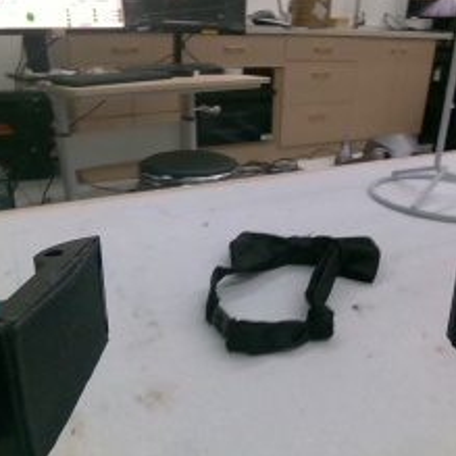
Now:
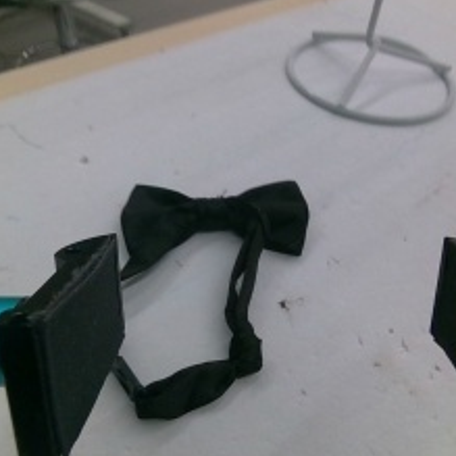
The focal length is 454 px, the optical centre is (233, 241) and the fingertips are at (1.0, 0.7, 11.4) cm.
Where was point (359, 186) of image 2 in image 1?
[428, 252]
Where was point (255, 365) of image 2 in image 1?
[327, 329]
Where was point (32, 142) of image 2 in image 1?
[168, 213]
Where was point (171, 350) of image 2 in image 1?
[259, 314]
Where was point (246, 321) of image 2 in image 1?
[322, 302]
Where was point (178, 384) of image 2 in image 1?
[260, 327]
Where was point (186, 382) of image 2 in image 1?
[266, 327]
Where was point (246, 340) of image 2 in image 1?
[321, 309]
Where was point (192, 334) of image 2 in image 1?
[277, 311]
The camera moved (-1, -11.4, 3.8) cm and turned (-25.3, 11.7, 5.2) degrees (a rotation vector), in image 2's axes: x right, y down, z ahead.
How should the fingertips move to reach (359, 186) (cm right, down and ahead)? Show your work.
Same point in image 1: (428, 252)
Lens distortion: small
Without the rotation = (428, 252) rotated by (25.3, -11.7, -5.2) degrees = (329, 31)
Disparity in y = 31 - 186 = -155 px
Pixels from centre = 31 - 241 = -210 px
Depth = (focal length · move down - pixels from centre · move ahead) / disparity = (454 · (-11.4) - (-210) · 3.8) / (-155) = (-5175.6 - (-798)) / (-155) = -4377.6 / (-155) = 28.2 cm
Right of the camera = (x - centre x) · depth / focal length = (359 - 233) · 28.2 / 454 = 7.8 cm
Down from the camera = (y - centre y) · depth / focal length = (186 - 241) · 28.2 / 454 = -3.4 cm
From the fingertips = (right, down, depth) - fingertips = (7.8, -3.4, 28.2) - (1.0, 0.7, 11.4) = (6.8, -4.1, 16.8) cm
Is that point where the fingertips would close? no
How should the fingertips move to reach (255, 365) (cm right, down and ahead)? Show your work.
Same point in image 1: (327, 329)
Lens distortion: small
Without the rotation = (327, 329) rotated by (25.3, -11.7, -5.2) degrees = (231, 120)
Disparity in y = 120 - 365 = -245 px
Pixels from centre = 120 - 241 = -121 px
Depth = (focal length · move down - pixels from centre · move ahead) / disparity = (454 · (-11.4) - (-121) · 3.8) / (-245) = (-5175.6 - (-459.8)) / (-245) = -4715.8 / (-245) = 19.2 cm
Right of the camera = (x - centre x) · depth / focal length = (255 - 233) · 19.2 / 454 = 0.9 cm
Down from the camera = (y - centre y) · depth / focal length = (365 - 241) · 19.2 / 454 = 5.2 cm
From the fingertips = (right, down, depth) - fingertips = (0.9, 5.2, 19.2) - (1.0, 0.7, 11.4) = (-0.1, 4.5, 7.8) cm
Is that point where the fingertips would close? no
